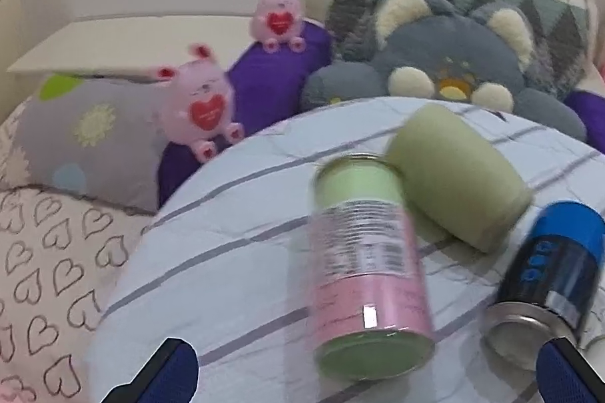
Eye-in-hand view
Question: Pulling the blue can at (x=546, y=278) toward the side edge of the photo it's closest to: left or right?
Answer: right

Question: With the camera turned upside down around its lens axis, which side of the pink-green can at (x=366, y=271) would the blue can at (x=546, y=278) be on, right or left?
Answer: left

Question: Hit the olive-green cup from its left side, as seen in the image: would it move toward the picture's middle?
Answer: no

